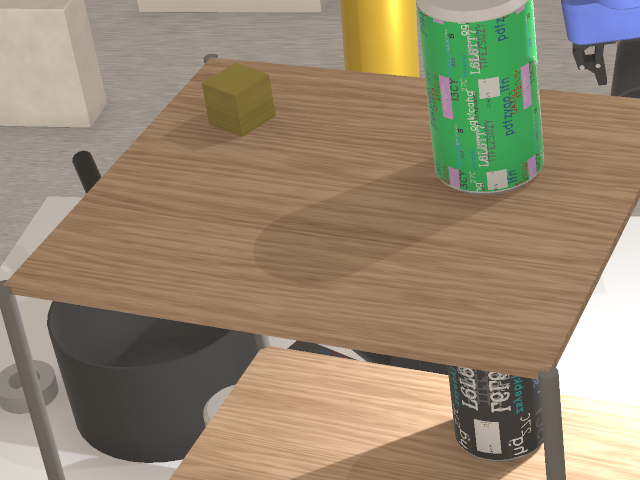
Input: Pixel 167,340 and the block at 238,99: which of them is farther from the lens?
Output: pixel 167,340
Input: Pixel 461,298 and pixel 174,373: which of them is farther from the lens?
Output: pixel 174,373
Input: Pixel 140,158 and pixel 75,310: which of them is farther from the lens?
Output: pixel 75,310
Input: In the actual world, pixel 174,373 is how far from pixel 140,158 in m?
Output: 0.52 metres
Input: How far is pixel 167,340 from the block at 238,99 in m?
Output: 0.74 metres
